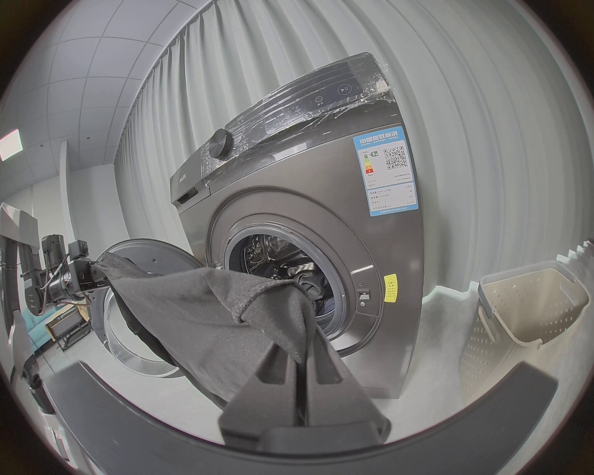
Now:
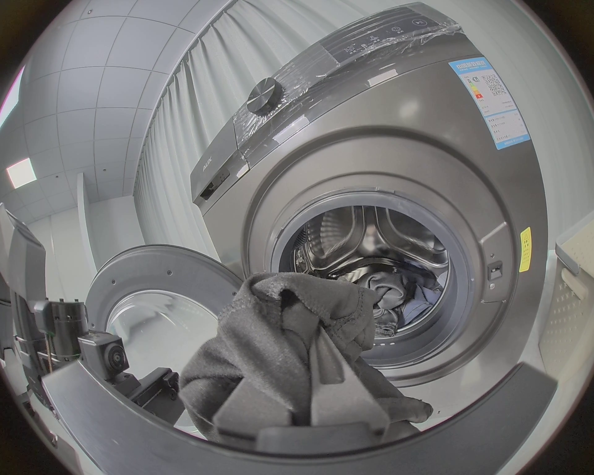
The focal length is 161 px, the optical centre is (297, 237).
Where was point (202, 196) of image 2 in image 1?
[179, 201]
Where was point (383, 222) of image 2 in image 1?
hidden
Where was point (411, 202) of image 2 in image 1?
[302, 239]
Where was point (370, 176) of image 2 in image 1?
[280, 218]
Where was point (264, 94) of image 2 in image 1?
[220, 144]
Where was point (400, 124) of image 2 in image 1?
[300, 188]
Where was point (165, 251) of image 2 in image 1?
[151, 246]
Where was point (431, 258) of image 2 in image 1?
hidden
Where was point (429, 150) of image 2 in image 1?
[317, 209]
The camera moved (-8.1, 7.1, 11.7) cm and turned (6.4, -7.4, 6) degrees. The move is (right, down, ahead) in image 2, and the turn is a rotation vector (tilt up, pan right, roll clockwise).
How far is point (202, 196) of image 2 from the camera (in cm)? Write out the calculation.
Match in image 1: (179, 201)
Lens distortion: too large to triangulate
Depth by eye ≈ 33.6 cm
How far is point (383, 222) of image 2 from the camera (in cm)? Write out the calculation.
Match in image 1: hidden, so can't triangulate
Depth by eye ≈ 42.1 cm
